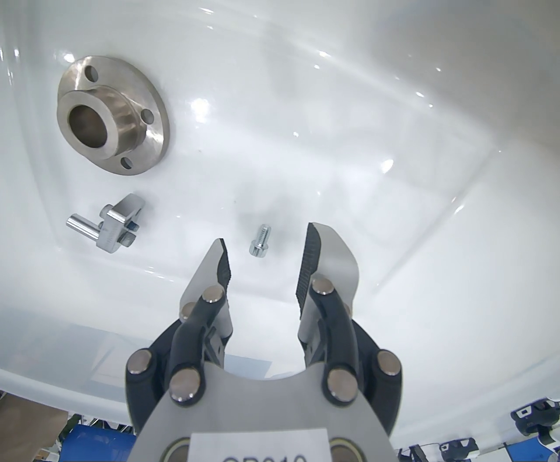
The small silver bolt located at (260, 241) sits 0.152 metres from the camera.
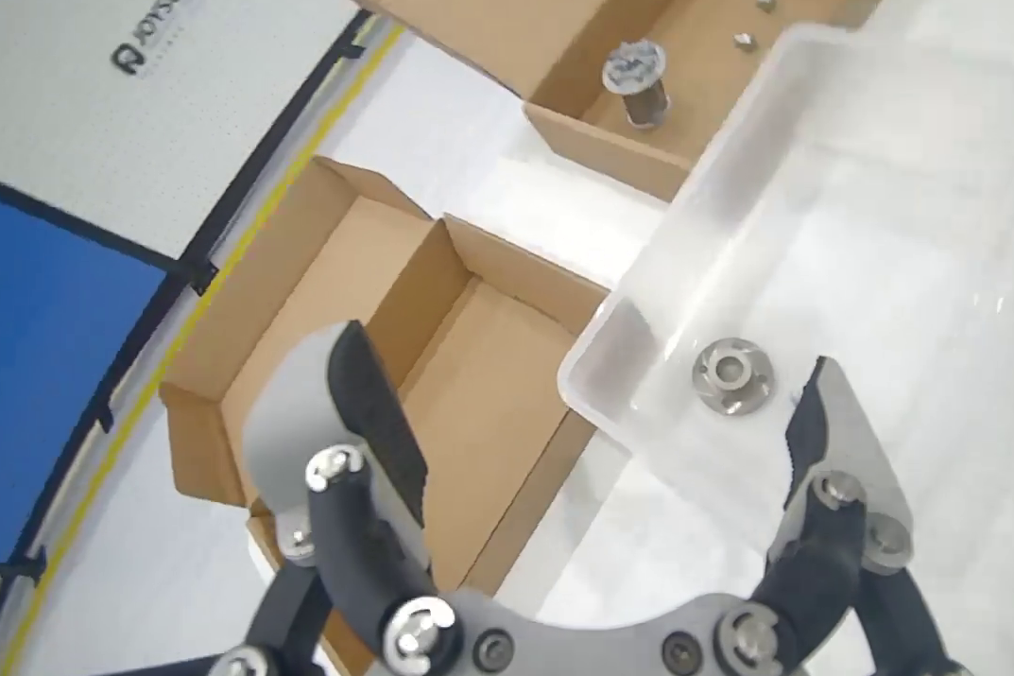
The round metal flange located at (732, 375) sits 0.313 metres from the camera.
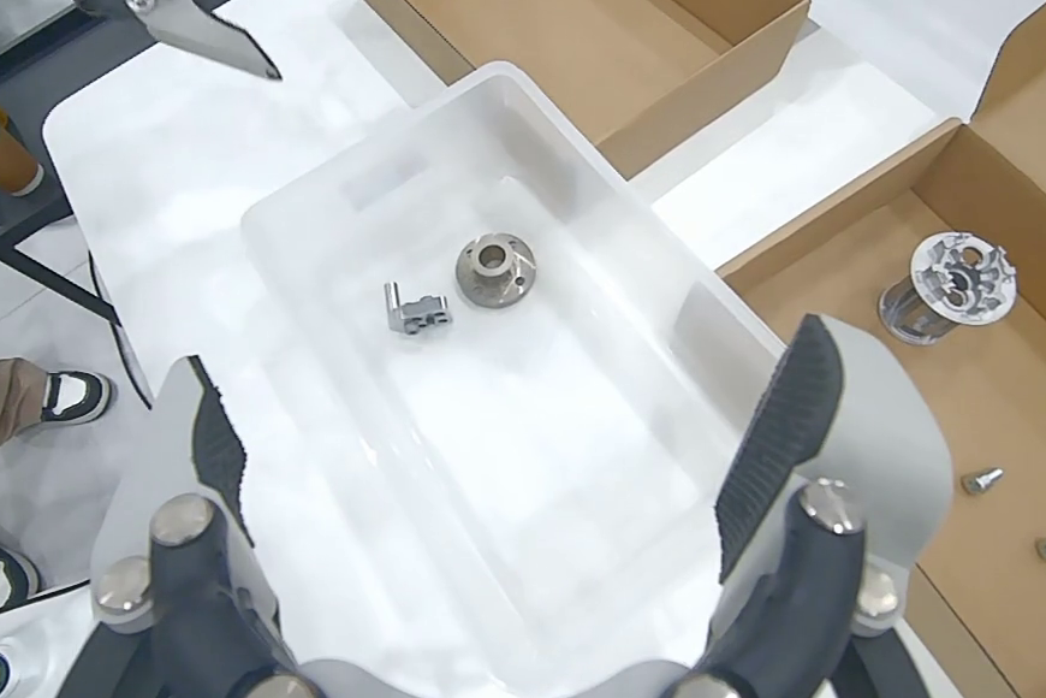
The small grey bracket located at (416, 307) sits 0.381 metres from the camera.
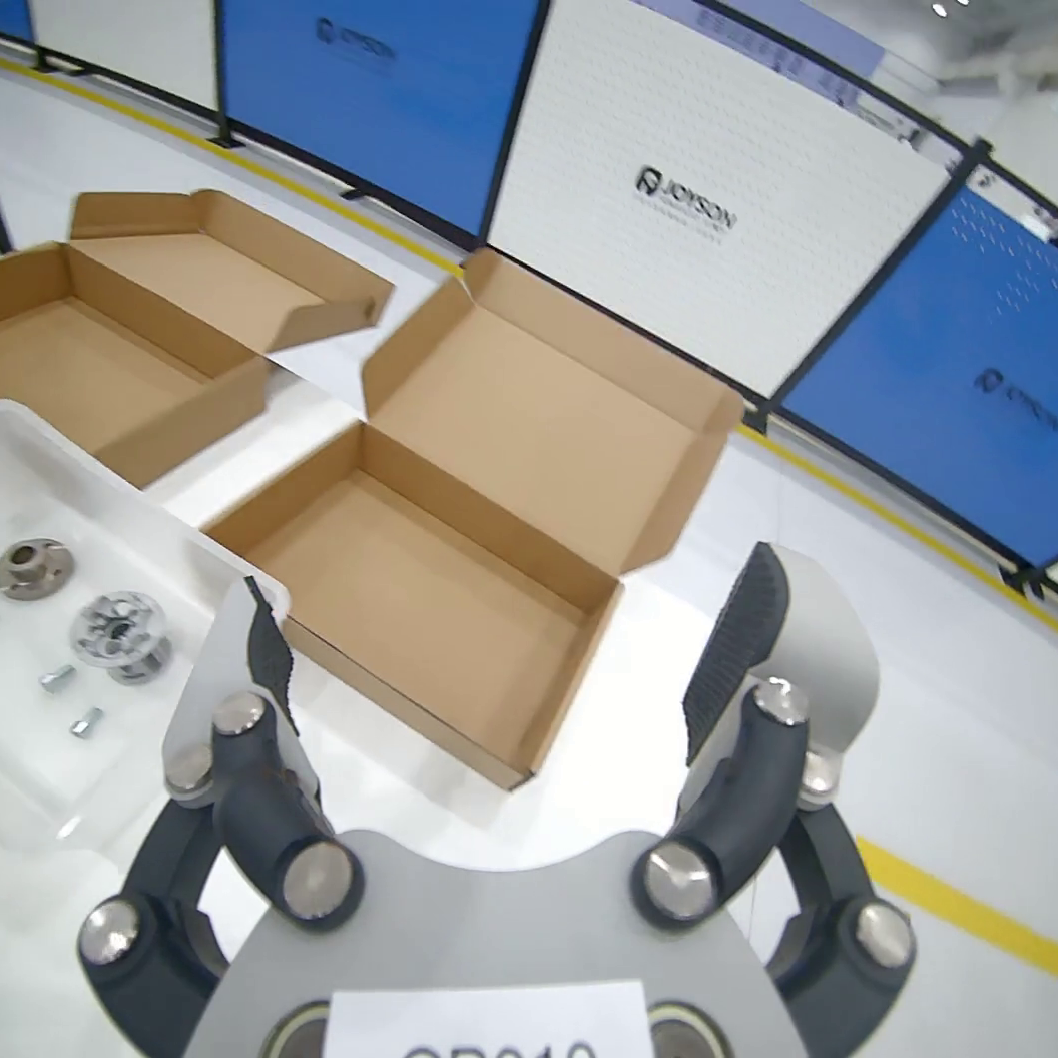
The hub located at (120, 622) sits 0.326 metres from the camera.
